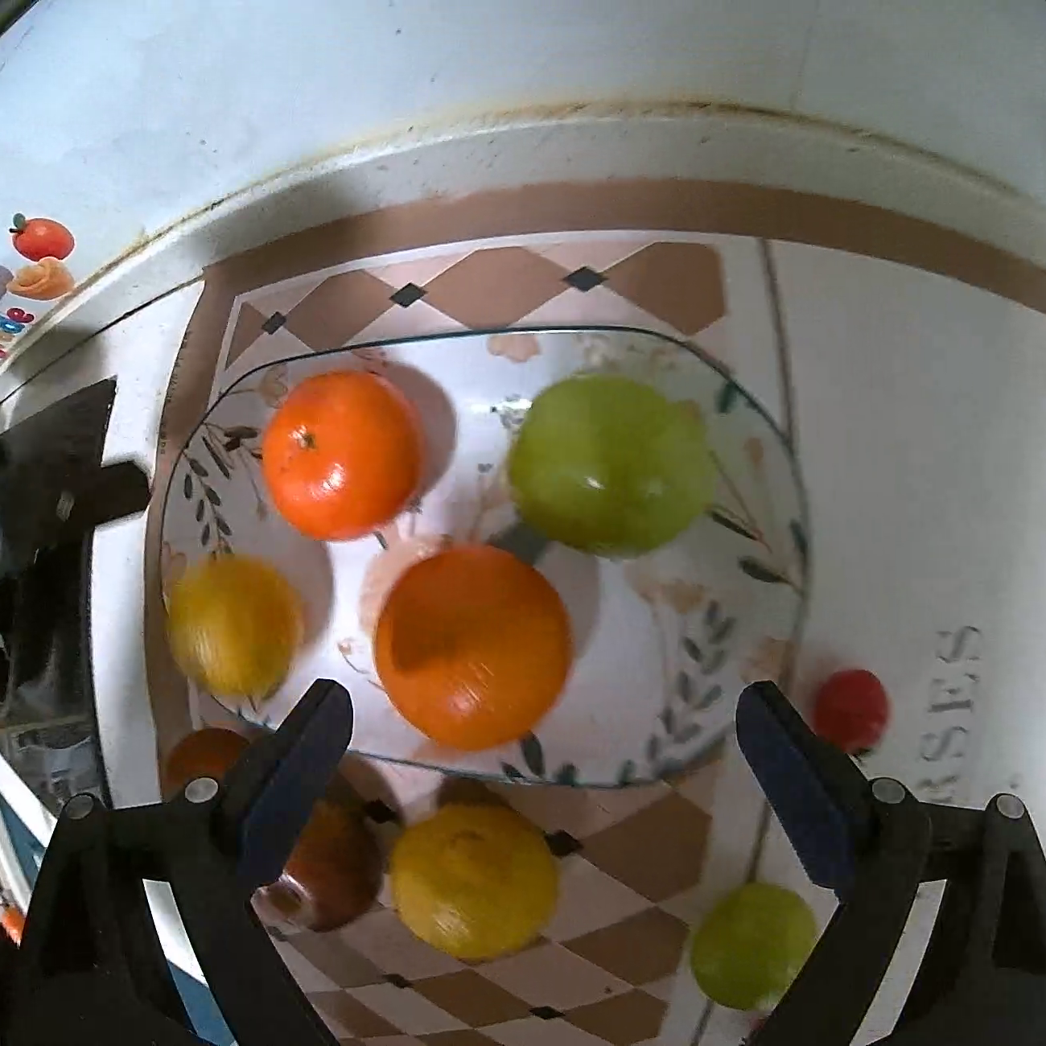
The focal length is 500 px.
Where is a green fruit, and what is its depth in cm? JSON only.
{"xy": [610, 463], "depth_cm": 12.9}
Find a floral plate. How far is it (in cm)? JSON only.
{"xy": [673, 630], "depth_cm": 16.9}
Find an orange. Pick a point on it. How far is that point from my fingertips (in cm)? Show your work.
Where the fingertips would meet: pixel (547, 683), depth ~ 12.9 cm
Orange: pixel (471, 633), depth ~ 13.2 cm
Ahead = object depth - fingertip depth = 13.2 - 12.9 = 0.3 cm
Right of the fingertips ~ -2.0 cm
Down from the fingertips ~ -1.3 cm
Straight-line distance = sqrt(ahead**2 + right**2 + down**2) = sqrt(0.3**2 + (-2.0)**2 + (-1.3)**2) = 2.4 cm
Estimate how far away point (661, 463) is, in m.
0.129
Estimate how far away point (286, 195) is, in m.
0.187
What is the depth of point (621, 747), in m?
0.157
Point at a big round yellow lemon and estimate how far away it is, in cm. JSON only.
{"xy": [475, 877], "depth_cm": 13.2}
